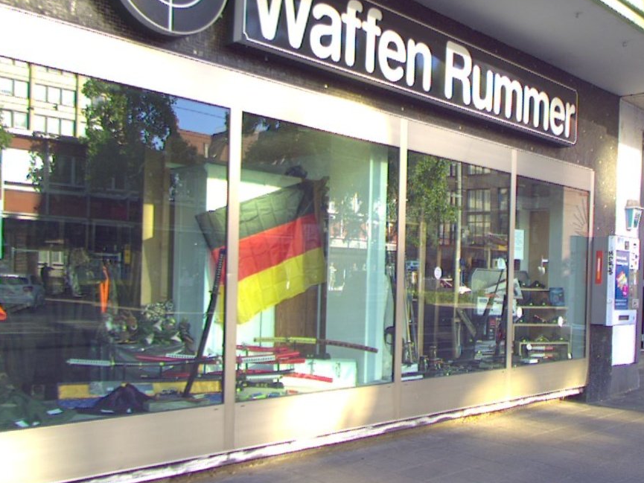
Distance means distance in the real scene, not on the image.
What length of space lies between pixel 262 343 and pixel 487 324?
3.03 metres

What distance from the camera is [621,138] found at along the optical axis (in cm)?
934

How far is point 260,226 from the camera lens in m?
6.31

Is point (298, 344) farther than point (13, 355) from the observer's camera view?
Yes

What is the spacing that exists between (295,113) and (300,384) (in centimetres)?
206

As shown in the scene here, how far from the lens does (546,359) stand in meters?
7.85

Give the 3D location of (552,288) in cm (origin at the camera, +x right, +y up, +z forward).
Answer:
(286, -56, 906)

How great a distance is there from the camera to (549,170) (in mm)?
7930

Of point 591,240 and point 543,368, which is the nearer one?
point 543,368

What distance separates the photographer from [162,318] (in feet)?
19.7

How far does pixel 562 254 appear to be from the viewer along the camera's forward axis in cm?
902

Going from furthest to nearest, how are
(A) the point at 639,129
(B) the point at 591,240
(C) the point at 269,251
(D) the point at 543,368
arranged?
(A) the point at 639,129, (B) the point at 591,240, (D) the point at 543,368, (C) the point at 269,251

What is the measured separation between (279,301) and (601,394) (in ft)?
15.2

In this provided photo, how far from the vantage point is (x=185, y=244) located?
243 inches

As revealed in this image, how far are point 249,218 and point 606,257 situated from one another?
4.54m

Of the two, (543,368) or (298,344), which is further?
(543,368)

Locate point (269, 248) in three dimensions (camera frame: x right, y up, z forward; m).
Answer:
(-0.44, -0.07, 6.32)

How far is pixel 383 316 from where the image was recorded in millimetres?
6758

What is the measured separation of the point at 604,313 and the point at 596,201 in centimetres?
129

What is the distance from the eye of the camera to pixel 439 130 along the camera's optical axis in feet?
21.5

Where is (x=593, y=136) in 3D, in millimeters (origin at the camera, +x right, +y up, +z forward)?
(3183, 1176, 8620)

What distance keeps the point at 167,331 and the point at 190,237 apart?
79cm

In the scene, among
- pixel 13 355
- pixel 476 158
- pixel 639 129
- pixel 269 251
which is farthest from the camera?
pixel 639 129
